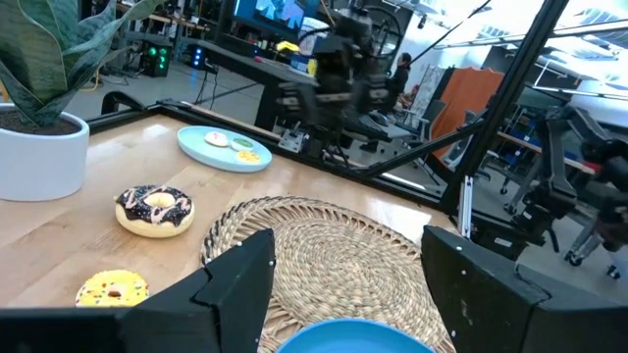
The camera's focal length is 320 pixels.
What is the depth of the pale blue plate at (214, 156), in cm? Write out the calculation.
Actual size ≈ 17.8 cm
Opposite edges: (178, 135), (269, 163)
Size in pixels = √((269 - 178)² + (163 - 135)²) = 95 px
Distance from the camera = focal length · actual size / size in pixels = 320 · 17.8 / 95 = 60.0 cm
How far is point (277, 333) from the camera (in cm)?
29.0
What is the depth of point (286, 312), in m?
0.318
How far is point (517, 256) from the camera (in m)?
0.806
